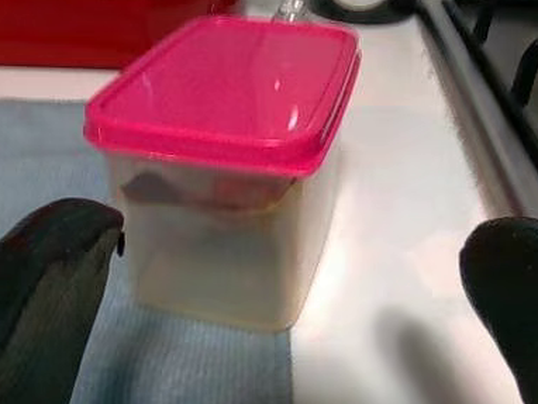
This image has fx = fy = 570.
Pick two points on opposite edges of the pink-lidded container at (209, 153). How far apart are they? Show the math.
Actual size ≈ 10.5 cm
Edge pixels: (181, 313), (234, 18)
Size in pixels = sqrt((234 - 181)^2 + (313 - 18)^2) = 300 px
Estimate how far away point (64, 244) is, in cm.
8.1
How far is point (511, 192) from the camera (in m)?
0.22
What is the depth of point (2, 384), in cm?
6.1
